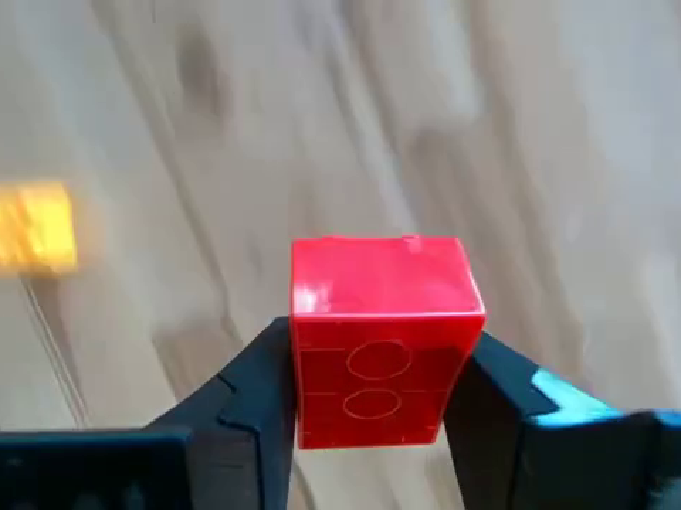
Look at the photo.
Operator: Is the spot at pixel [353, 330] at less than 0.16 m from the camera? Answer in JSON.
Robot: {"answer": true}
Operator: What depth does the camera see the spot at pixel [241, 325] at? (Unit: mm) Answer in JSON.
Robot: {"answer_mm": 216}
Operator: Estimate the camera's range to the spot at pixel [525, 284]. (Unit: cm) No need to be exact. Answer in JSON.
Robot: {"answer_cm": 22}
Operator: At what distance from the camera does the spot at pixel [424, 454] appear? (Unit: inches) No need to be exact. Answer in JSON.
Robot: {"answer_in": 9}
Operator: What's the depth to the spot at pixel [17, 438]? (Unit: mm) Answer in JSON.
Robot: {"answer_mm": 34}
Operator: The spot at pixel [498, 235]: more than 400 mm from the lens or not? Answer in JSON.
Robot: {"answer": false}
